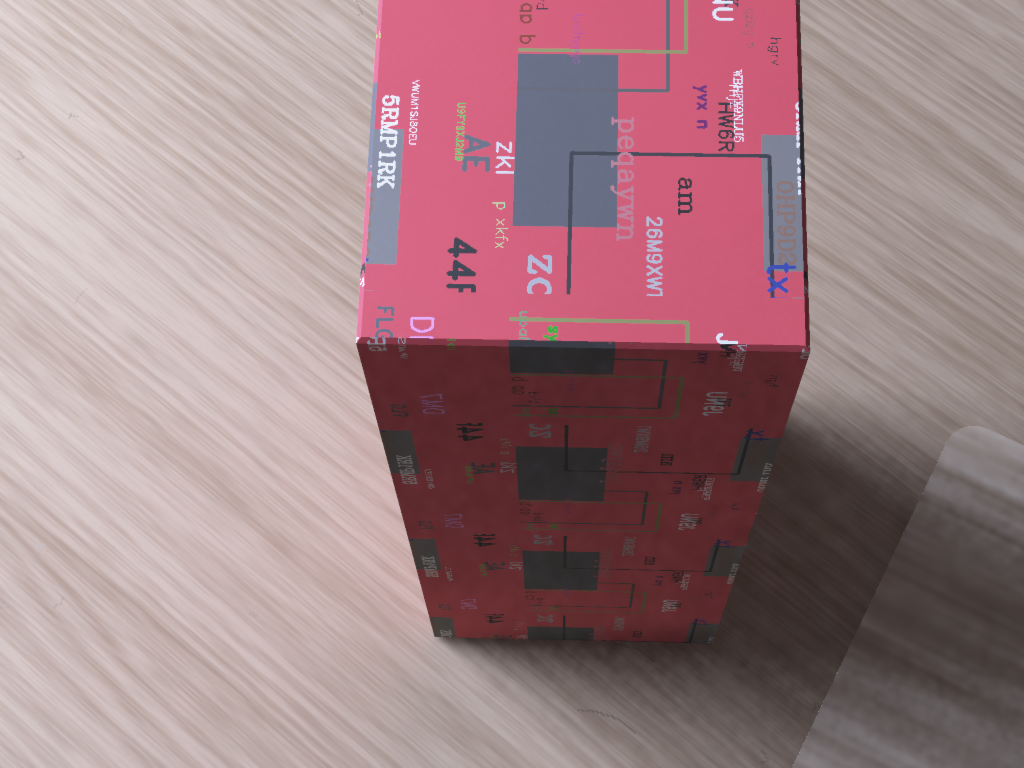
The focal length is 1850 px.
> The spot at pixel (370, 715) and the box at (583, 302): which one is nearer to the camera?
the box at (583, 302)
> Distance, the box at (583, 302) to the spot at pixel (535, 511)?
8.7 cm
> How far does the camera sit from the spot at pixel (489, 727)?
46.2 cm
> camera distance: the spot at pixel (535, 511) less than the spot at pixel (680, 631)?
yes
